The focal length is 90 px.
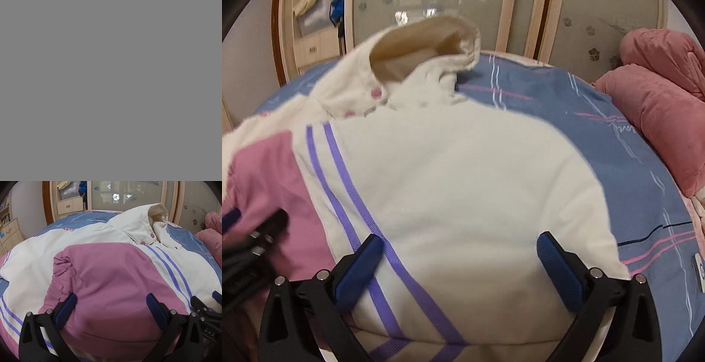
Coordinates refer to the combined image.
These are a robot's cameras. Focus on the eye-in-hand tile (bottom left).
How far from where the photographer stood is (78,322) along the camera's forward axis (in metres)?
0.08

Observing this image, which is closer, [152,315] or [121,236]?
[152,315]

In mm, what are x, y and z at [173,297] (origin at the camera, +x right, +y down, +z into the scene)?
(92, 40, 95)

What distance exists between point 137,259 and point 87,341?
4.95 inches

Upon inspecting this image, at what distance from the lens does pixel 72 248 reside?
12.7cm

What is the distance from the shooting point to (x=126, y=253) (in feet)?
0.39

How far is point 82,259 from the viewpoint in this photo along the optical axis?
0.373 ft

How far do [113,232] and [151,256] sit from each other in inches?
4.44

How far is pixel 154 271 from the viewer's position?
116 mm

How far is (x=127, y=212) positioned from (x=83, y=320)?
28.6cm

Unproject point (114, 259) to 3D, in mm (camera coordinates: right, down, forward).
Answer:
(5, -13, 113)

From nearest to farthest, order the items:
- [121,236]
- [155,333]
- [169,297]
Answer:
1. [155,333]
2. [169,297]
3. [121,236]

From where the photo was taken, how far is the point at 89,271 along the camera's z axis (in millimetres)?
106

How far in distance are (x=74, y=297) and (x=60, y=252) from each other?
81 mm

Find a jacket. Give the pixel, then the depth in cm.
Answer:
(111, 267), 10.7 cm

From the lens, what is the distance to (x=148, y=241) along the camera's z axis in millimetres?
206

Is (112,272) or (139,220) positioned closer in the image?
(112,272)

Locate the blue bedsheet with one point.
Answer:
(88, 218)

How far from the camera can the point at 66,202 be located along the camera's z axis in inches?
29.44
